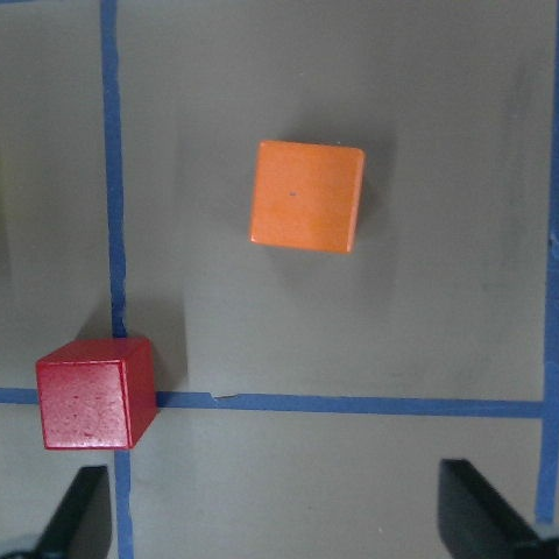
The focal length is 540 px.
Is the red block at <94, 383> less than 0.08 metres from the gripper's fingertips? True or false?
false
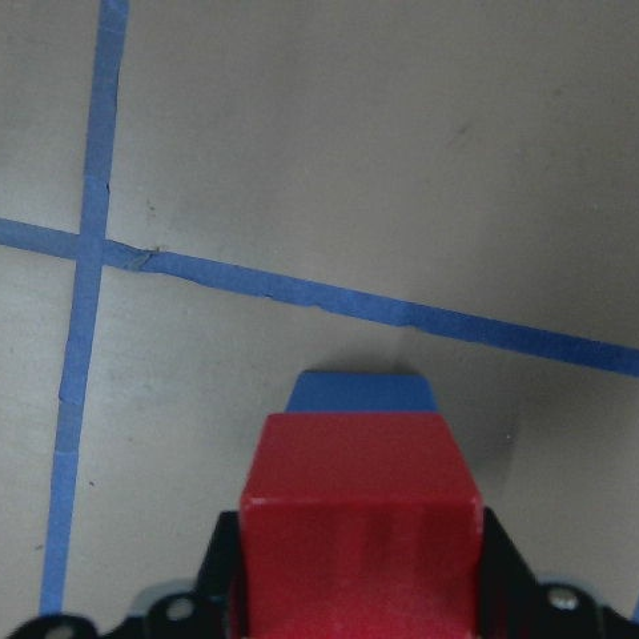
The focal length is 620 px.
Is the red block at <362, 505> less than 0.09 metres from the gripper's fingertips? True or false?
true
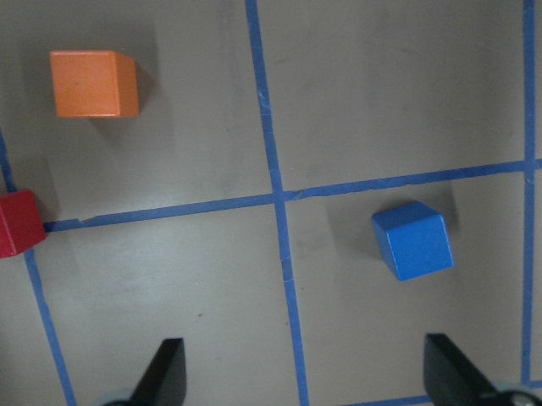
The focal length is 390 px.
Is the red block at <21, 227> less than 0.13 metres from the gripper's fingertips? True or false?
false
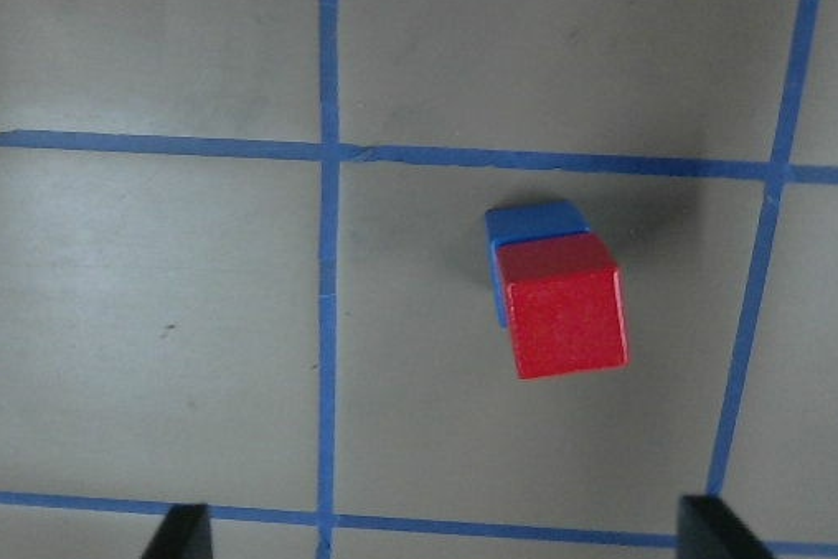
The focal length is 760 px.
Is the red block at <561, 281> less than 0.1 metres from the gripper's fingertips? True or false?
false
